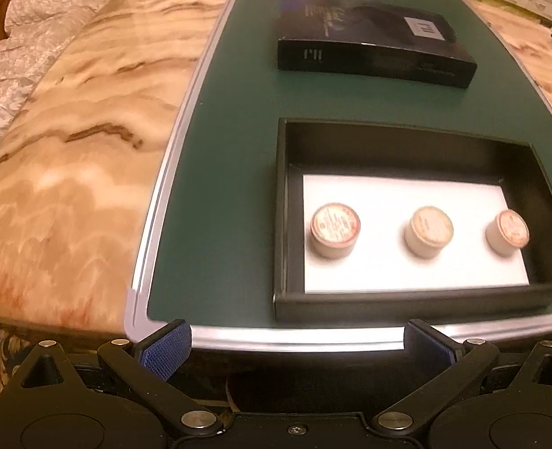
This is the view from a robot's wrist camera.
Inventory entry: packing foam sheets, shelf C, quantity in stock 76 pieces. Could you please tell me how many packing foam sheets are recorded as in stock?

The inventory entry records 76 pieces in stock.

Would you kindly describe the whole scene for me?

A green board with a silver-coloured frame lies on a glossy, marble-patterned surface. On it are an open dark box with a white base, holding three small round pale items with reddish markings, and a flat dark box farther back. Parts of a black gripper are visible along the bottom edge.

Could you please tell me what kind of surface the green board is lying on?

It is lying on a shiny tan surface with a brown, marble-like pattern.

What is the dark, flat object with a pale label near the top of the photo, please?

It looks like a dark, flat box or box lid with a pale label on it.

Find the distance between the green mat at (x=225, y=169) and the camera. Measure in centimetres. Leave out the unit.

32.4

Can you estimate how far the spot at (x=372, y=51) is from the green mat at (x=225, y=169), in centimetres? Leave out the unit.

24.1

